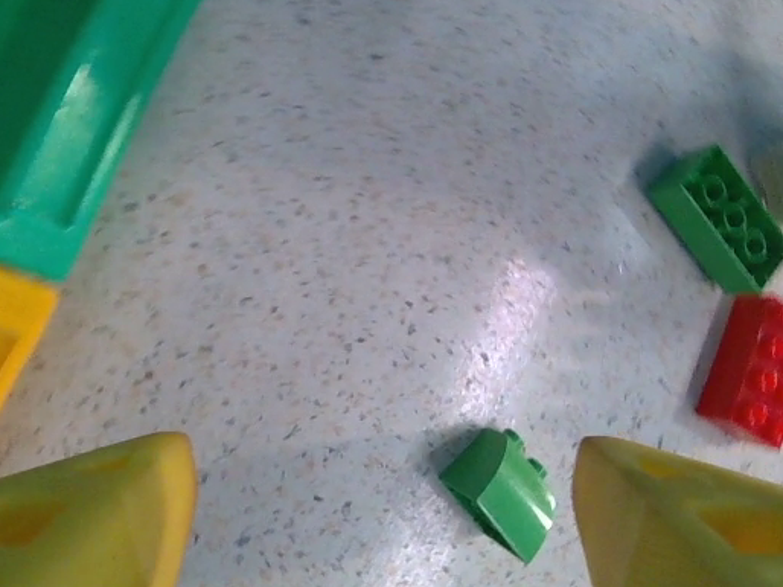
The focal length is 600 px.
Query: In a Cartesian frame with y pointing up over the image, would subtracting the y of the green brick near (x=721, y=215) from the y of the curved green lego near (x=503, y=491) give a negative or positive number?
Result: negative
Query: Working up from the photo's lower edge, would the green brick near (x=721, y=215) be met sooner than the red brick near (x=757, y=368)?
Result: no
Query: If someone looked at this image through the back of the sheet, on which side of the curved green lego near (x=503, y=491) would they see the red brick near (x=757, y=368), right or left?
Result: left
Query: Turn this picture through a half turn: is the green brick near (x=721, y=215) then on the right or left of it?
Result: left
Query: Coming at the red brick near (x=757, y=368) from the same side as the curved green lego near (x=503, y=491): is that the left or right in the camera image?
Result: left
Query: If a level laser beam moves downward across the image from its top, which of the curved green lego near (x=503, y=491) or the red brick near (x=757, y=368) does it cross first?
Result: the red brick
